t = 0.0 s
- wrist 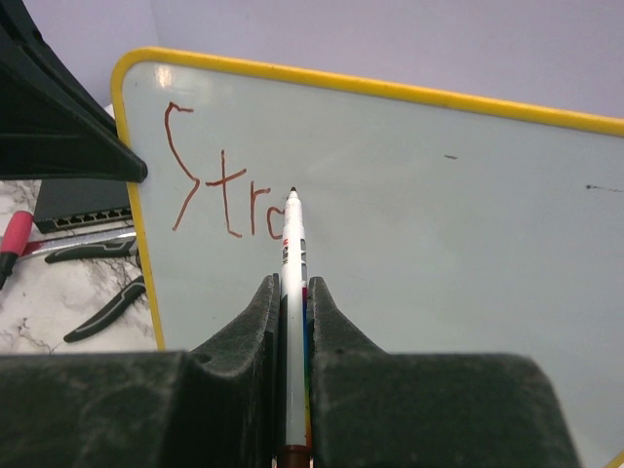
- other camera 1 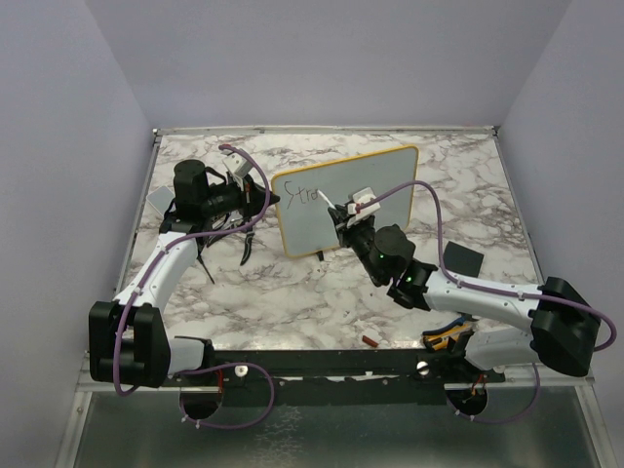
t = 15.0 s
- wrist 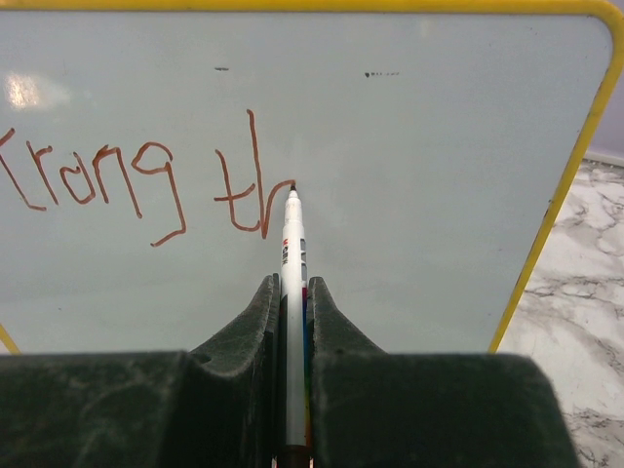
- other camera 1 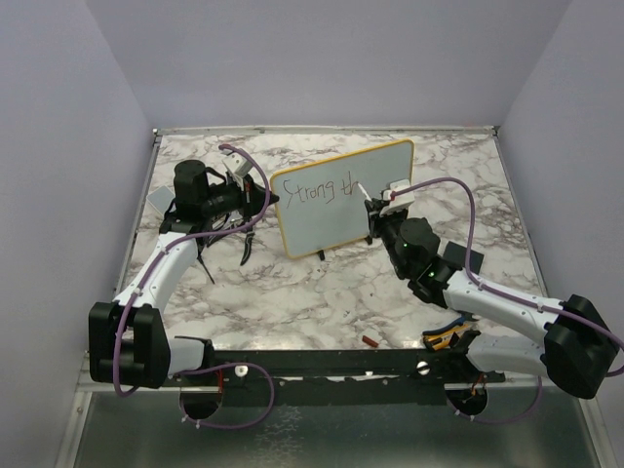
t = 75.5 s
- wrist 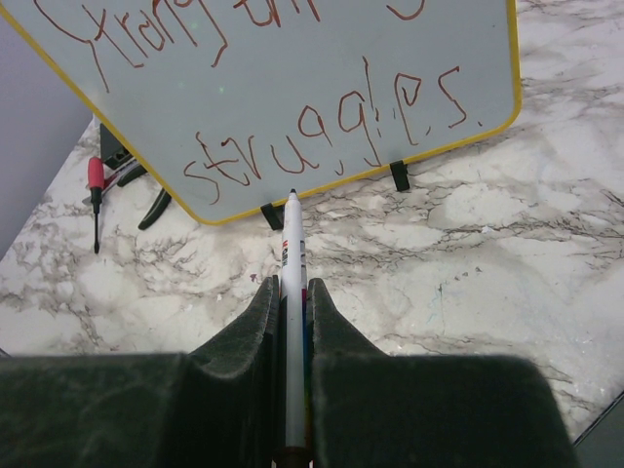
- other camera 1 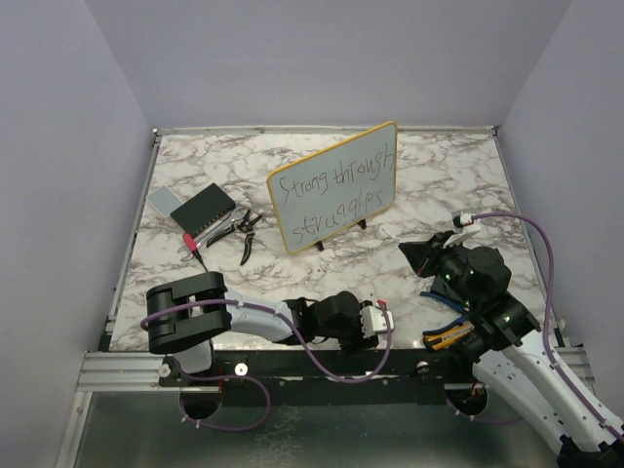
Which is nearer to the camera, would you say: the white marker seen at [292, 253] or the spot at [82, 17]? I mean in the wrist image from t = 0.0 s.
white marker seen at [292, 253]

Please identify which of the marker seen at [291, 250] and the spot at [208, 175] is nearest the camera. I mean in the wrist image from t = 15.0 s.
marker seen at [291, 250]

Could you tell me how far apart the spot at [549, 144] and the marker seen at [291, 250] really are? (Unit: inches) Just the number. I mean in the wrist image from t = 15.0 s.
5.5

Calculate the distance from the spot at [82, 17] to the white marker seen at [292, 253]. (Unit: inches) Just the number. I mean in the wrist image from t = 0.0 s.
26.8

